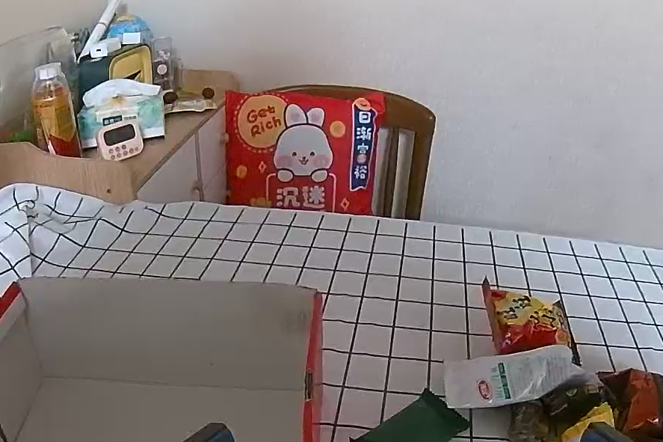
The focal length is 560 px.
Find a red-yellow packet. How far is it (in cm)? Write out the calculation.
Pixel: (527, 321)
Endpoints: (488, 318), (564, 311)
Apparent span = √((564 − 488)² + (318 − 311)²) = 76 px
Real span ≈ 7.5 cm
Depth = focal length × real span ÷ apparent span = 560 × 7.5 ÷ 76 = 55.3 cm
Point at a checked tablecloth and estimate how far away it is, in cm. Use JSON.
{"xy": [639, 283], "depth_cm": 68.9}
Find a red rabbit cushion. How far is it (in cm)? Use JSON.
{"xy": [303, 152], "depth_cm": 117.5}
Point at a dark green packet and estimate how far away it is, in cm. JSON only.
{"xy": [411, 434], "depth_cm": 44.7}
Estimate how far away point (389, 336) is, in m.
0.565
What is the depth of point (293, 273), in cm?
64.1
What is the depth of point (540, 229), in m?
1.459
